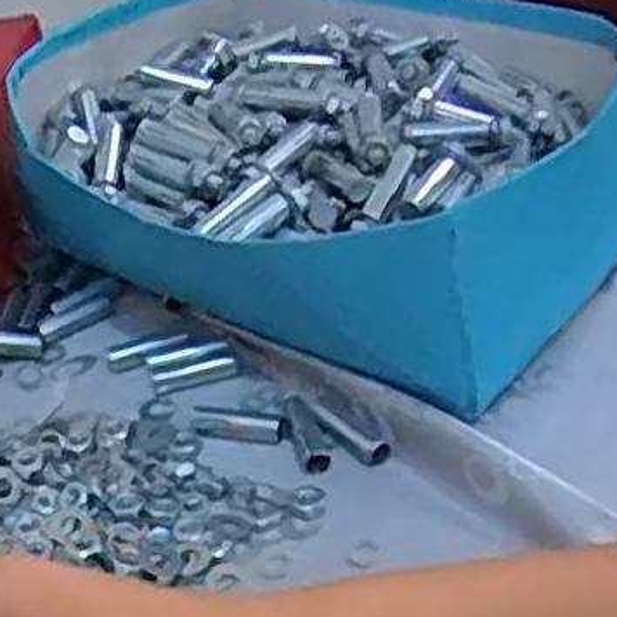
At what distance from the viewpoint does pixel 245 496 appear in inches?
16.41

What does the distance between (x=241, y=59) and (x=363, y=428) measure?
0.831ft

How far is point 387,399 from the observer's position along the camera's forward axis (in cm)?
43.5

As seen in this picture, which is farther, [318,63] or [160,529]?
[318,63]

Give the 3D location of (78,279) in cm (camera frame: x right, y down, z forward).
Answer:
(-11.6, -1.4, 53.9)

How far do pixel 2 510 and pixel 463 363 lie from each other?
0.637 ft

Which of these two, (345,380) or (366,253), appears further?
(345,380)

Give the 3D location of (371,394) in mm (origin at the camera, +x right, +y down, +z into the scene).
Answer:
(26, 36, 438)

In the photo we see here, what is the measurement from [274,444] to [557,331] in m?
0.140

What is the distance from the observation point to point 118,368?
0.498m

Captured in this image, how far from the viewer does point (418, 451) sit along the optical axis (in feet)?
1.382

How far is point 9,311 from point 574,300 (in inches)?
10.75

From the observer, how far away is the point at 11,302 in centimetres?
52.8

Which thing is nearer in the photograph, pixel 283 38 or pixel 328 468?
pixel 328 468

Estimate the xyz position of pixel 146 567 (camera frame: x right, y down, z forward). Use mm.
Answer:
(-59, 95, 383)

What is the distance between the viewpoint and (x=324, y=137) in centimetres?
50.6

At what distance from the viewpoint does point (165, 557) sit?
39.1cm

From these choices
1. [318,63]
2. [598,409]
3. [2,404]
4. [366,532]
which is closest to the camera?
[366,532]

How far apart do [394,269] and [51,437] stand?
6.60 inches

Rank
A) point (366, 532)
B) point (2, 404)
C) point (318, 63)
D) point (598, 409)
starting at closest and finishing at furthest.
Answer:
point (366, 532), point (598, 409), point (2, 404), point (318, 63)

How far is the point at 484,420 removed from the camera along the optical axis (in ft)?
1.443

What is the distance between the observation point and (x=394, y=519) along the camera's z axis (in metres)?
0.403

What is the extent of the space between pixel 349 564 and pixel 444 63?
11.38 inches
